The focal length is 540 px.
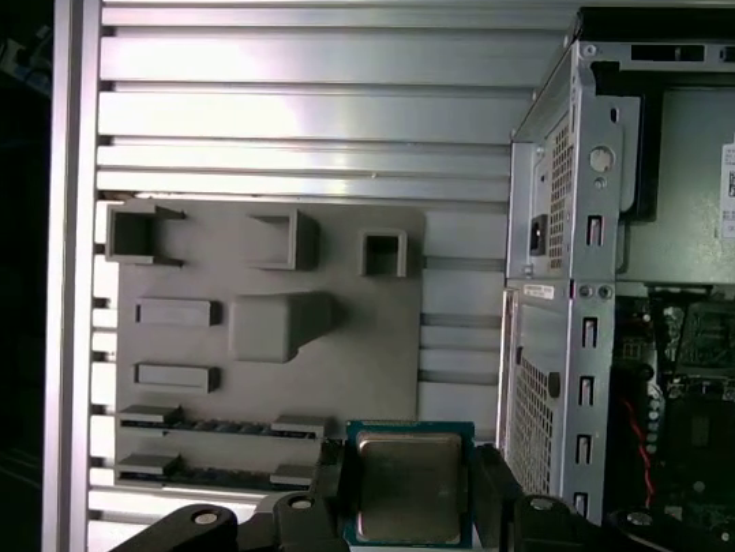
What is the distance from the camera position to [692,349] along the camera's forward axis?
1.104ft

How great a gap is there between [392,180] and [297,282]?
0.318ft

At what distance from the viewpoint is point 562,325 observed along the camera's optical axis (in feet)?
0.681

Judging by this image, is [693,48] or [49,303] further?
[49,303]

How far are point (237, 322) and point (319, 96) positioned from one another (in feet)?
0.682

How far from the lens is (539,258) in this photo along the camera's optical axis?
32.8 centimetres

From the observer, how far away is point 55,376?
0.407 metres

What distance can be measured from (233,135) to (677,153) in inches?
11.43

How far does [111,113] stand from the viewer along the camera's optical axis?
0.405 meters

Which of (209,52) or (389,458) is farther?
(209,52)

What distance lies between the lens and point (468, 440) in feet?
0.507

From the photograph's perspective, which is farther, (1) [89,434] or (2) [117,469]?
(1) [89,434]

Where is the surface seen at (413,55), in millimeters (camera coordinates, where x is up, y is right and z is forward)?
(153, 32, 378)

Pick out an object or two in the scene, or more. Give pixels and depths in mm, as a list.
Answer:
- perforated steel side wall (555, 312): 218 mm
- cpu (409, 485): 153 mm

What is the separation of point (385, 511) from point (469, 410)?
0.227 meters

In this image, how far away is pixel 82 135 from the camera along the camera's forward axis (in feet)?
1.334

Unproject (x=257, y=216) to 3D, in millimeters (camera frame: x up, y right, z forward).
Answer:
(38, -71, 354)

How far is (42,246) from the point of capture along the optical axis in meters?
1.286
